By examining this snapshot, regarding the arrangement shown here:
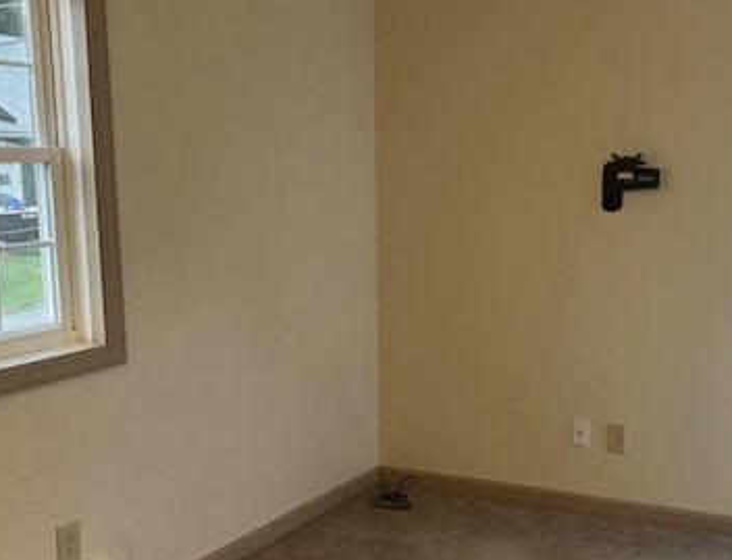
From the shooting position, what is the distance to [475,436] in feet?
14.2

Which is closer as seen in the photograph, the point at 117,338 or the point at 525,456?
the point at 117,338

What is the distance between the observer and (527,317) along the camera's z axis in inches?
164

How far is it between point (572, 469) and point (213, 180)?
189cm

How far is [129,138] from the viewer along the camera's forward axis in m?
3.17

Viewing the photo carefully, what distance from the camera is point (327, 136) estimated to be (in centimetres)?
411

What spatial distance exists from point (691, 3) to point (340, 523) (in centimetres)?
242

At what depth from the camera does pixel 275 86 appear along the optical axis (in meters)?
3.79

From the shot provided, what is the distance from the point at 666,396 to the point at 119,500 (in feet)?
6.91

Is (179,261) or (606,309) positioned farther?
(606,309)

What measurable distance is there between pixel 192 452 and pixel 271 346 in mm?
559

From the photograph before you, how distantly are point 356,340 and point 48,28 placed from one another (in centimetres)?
190

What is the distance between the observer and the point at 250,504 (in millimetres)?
3769

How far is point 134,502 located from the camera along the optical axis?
3.24 metres

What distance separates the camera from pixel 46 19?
3013 millimetres

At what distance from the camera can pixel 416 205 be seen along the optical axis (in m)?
4.37

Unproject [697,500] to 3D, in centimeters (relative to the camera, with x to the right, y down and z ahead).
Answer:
(131, 87, 387)

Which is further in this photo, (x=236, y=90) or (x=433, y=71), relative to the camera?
(x=433, y=71)

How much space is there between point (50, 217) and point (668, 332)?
2300 mm

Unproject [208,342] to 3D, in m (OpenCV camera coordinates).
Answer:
(-0.54, 0.22, 3.53)

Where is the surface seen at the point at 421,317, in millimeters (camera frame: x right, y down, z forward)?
(244, 166, 4413)
